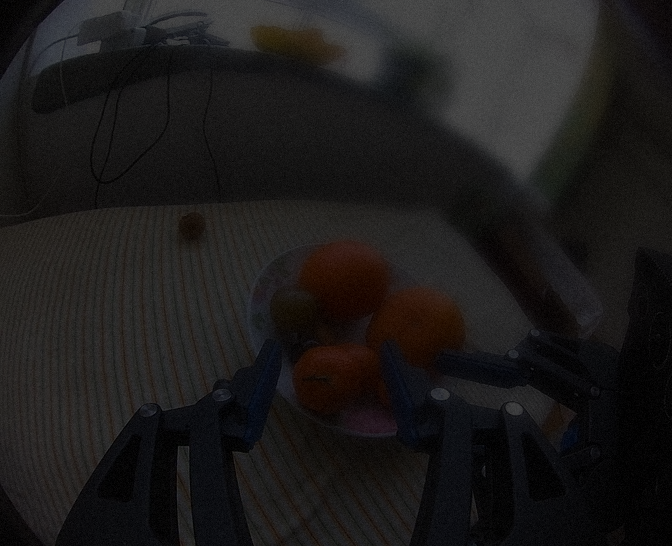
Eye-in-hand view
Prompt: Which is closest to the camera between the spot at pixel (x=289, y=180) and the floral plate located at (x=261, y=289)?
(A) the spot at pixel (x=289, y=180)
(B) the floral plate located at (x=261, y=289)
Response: (B) the floral plate located at (x=261, y=289)

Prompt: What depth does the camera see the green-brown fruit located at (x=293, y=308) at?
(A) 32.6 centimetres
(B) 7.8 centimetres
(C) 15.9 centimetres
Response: (C) 15.9 centimetres

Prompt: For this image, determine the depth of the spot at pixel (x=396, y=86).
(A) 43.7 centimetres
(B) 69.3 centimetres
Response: (A) 43.7 centimetres

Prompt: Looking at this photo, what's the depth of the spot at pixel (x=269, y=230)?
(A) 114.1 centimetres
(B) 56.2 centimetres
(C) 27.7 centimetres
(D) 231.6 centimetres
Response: (C) 27.7 centimetres

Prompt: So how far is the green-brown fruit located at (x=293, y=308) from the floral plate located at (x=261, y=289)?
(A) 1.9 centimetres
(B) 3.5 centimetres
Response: (B) 3.5 centimetres

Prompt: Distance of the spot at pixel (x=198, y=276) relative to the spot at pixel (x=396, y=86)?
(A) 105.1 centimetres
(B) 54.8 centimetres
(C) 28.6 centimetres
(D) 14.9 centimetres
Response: (B) 54.8 centimetres

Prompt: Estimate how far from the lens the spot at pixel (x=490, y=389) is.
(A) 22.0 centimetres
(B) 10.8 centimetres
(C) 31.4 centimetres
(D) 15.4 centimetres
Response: (A) 22.0 centimetres

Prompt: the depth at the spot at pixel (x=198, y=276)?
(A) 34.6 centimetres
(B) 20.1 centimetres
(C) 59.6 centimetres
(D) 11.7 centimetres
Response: (B) 20.1 centimetres

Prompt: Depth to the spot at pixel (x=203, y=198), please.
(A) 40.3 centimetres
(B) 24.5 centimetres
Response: (A) 40.3 centimetres

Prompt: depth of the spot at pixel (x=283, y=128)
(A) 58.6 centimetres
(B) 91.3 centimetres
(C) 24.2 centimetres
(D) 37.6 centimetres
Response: (D) 37.6 centimetres

